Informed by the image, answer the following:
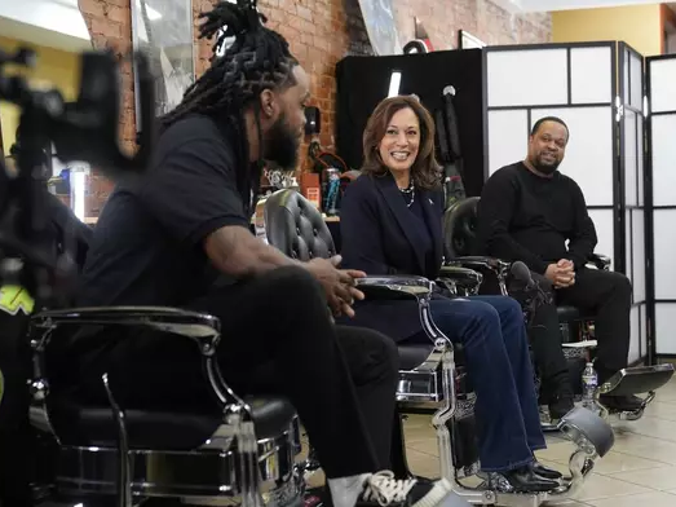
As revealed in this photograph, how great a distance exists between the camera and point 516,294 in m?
3.76

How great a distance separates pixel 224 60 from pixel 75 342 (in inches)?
24.5

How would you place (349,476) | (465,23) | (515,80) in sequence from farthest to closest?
(465,23)
(515,80)
(349,476)

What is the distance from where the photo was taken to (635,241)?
569cm

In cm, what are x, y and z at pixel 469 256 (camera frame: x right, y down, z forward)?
(50, 1, 369)

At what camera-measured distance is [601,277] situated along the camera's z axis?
13.7ft

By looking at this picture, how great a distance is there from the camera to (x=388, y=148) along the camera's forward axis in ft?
10.1

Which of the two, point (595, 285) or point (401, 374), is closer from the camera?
point (401, 374)

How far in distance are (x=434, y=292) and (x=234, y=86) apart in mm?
1269

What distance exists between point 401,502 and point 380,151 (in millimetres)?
1589

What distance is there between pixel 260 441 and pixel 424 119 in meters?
1.68

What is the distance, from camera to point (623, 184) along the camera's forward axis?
17.9ft

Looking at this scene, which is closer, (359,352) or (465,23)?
(359,352)

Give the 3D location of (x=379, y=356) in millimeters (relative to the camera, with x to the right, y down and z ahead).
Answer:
(86, 215, 2030)

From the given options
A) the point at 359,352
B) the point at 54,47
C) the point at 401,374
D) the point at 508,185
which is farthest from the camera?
the point at 508,185

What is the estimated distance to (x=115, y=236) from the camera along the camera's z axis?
179 cm

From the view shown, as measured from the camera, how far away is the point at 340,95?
235 inches

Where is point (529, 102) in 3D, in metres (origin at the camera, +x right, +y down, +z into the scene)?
(1.09, -0.86, 5.54)

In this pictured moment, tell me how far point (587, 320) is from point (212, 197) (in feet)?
9.33

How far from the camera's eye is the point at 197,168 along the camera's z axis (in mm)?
1751

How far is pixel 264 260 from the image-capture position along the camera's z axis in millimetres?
1785

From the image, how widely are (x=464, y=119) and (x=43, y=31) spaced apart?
134 inches

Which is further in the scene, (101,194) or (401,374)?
(401,374)
